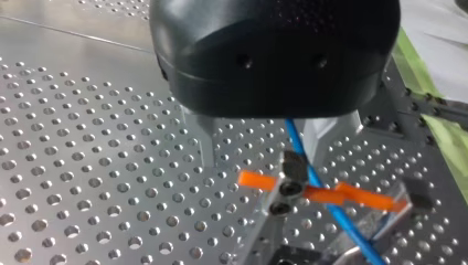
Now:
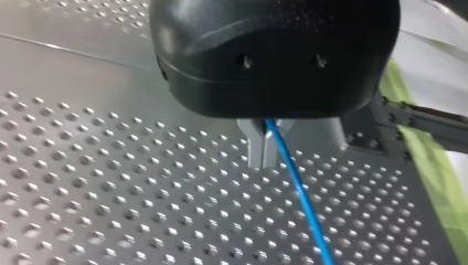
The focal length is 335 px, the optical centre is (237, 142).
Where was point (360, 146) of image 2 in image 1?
[377, 128]
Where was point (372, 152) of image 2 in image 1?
[391, 136]
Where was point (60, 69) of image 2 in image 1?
[92, 52]
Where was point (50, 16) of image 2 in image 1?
[89, 14]
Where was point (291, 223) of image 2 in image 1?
hidden
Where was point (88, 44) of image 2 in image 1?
[119, 36]
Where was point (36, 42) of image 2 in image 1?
[75, 32]
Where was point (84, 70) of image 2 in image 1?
[112, 54]
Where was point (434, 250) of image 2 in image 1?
[457, 229]
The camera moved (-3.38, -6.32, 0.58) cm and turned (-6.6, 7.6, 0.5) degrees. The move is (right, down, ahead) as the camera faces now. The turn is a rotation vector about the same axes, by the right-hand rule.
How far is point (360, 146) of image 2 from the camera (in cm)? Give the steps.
Match in image 1: (377, 128)
Lens distortion: small
Without the rotation = (377, 128) rotated by (6.6, -7.6, -0.5) degrees = (328, 89)
Parallax in y = 89 - 146 = -57 px
Pixels from centre = 89 - 142 = -53 px
Depth = (focal length * move down - pixels from centre * move ahead) / parallax = (335 * (-6.32) - (-53) * 0.58) / (-57) = (-2117.2 - (-30.74)) / (-57) = -2086.46 / (-57) = 36.6 cm
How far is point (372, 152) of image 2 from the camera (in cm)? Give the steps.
Match in image 1: (391, 136)
Lens distortion: small
Without the rotation = (391, 136) rotated by (6.6, -7.6, -0.5) degrees = (341, 97)
Parallax in y = 97 - 152 = -55 px
Pixels from centre = 97 - 142 = -45 px
Depth = (focal length * move down - pixels from centre * move ahead) / parallax = (335 * (-6.32) - (-45) * 0.58) / (-55) = (-2117.2 - (-26.1)) / (-55) = -2091.1 / (-55) = 38.0 cm
